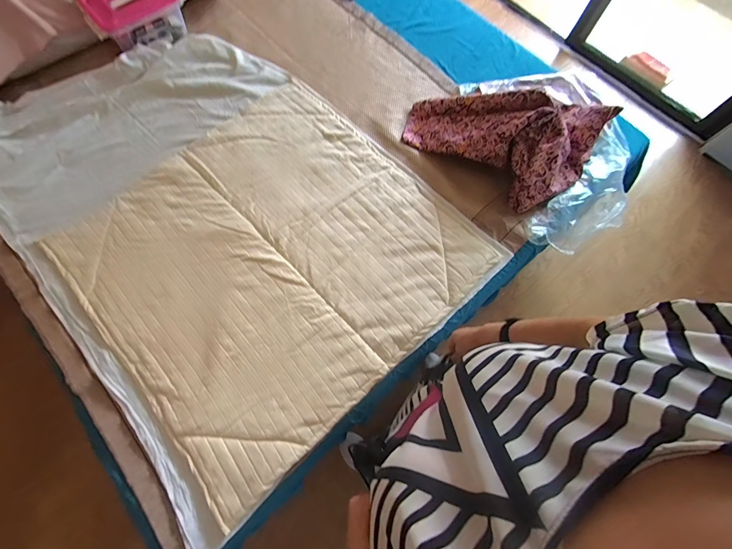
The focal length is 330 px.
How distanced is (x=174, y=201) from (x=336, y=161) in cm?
49.6

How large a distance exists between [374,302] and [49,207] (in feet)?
3.27

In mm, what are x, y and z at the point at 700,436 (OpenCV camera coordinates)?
(159, 77, 162)

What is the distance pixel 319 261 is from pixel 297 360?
0.27m

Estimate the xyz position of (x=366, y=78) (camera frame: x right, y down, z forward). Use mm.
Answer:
(-2, -707, 1212)

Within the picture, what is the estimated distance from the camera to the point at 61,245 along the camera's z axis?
91.0cm

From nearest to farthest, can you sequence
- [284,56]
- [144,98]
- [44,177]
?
[44,177]
[144,98]
[284,56]

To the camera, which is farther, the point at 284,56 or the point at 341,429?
the point at 284,56

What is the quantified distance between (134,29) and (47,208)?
68.4 centimetres

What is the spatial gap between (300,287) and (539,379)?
0.69 meters

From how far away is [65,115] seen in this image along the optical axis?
108.1 centimetres

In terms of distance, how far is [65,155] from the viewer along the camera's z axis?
1.04m

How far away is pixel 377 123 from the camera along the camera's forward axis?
1.13m

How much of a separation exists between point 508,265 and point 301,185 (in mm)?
649

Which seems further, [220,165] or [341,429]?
[220,165]

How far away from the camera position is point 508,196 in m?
1.03

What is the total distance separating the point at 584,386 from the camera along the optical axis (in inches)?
8.97

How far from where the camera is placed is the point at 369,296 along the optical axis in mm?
887

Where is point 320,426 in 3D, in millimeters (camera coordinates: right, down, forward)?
(-104, 340, 746)

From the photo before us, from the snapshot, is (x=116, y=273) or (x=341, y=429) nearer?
(x=341, y=429)

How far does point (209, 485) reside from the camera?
27.44 inches

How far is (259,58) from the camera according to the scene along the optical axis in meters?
1.20

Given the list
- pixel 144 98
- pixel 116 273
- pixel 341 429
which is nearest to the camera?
pixel 341 429
